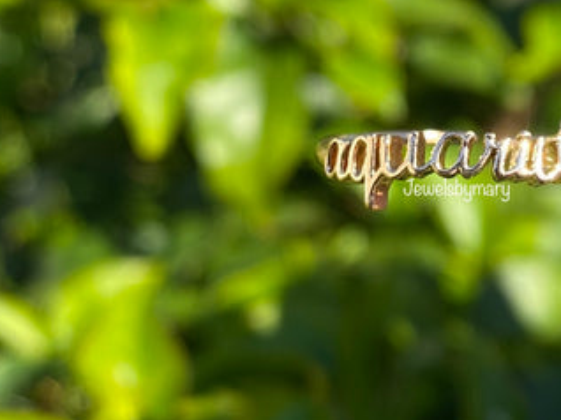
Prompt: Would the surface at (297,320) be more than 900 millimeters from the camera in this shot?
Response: No

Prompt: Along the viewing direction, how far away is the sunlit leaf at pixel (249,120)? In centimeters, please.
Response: 44.2 centimeters

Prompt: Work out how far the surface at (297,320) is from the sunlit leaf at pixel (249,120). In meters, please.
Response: 0.054 meters

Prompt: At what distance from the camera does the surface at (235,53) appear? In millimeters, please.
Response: 450 millimeters

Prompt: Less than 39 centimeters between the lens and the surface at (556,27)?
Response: No

